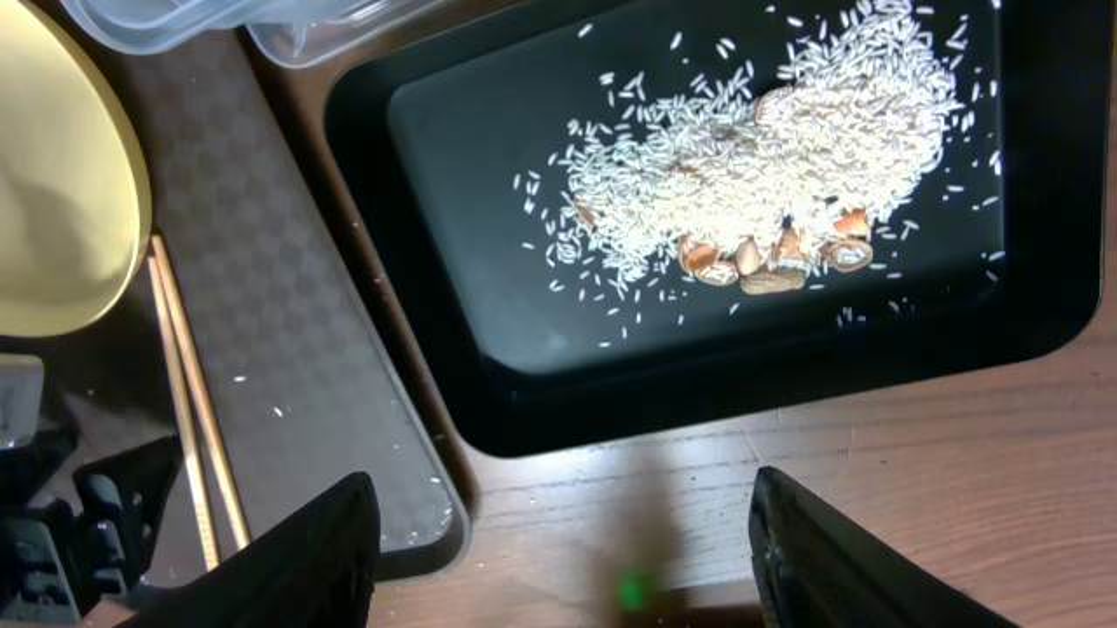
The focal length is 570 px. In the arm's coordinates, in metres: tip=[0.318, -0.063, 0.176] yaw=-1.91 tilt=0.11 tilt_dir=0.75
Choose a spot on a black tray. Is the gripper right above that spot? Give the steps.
Black tray: at (447, 114)
Going straight down, the gripper lands at: (594, 240)
Gap right in the picture ≈ -0.066 m
Gap up in the picture ≈ 0.056 m
Picture right, in the arm's axes = (cos(yaw), sin(yaw)) = (cos(-1.91), sin(-1.91)) = (-0.333, -0.943)
Picture up, in the arm's axes = (-sin(yaw), cos(yaw)) = (0.943, -0.333)
Move = gap right × picture right + gap up × picture up = -0.066 × (-0.333, -0.943) + 0.056 × (0.943, -0.333) = (0.075, 0.044) m
New position = tip + move = (0.318, -0.063) + (0.075, 0.044) = (0.393, -0.019) m
Length of the move = √(0.075² + 0.044²) = 0.087 m
Lined up (within 0.02 m)? 0.087 ≥ 0.02, so no
